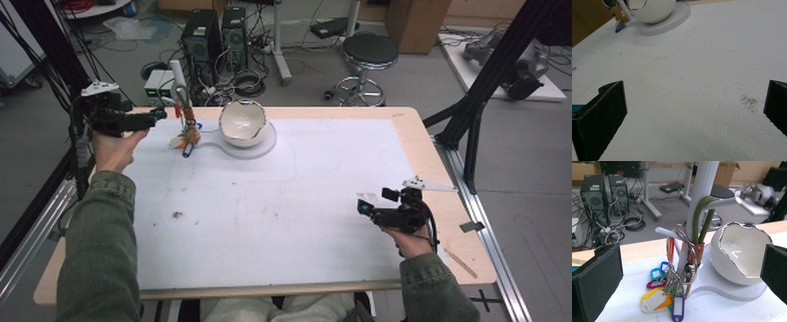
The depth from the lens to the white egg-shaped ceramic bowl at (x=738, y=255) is 0.35 meters.
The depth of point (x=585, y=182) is 1.26 meters.
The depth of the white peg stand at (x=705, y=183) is 0.15 meters.
